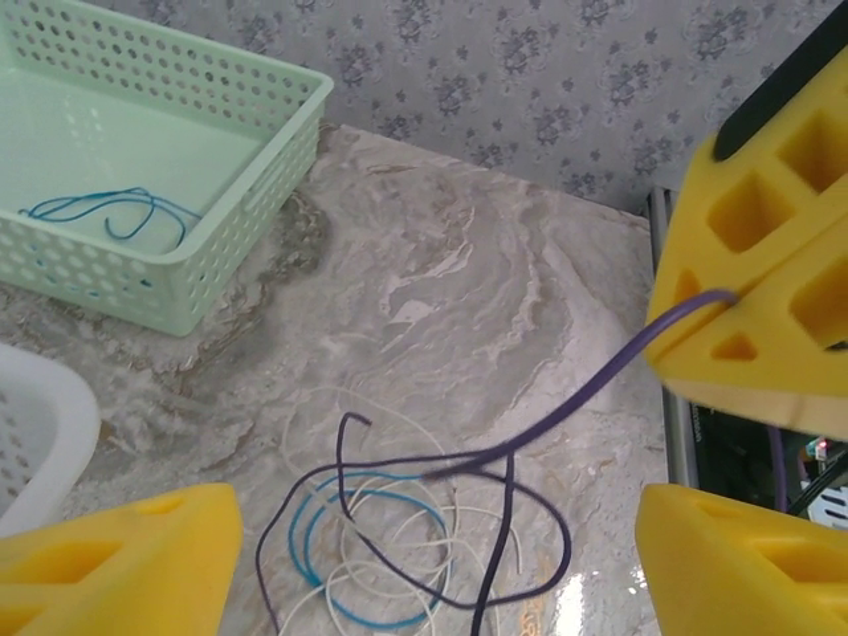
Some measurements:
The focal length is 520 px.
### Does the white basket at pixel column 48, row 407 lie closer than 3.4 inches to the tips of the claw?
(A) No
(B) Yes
(A)

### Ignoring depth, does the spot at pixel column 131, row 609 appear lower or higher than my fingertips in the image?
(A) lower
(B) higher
(A)

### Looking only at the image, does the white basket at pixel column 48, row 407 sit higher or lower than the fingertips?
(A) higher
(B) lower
(A)

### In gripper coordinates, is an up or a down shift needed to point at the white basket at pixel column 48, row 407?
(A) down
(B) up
(A)

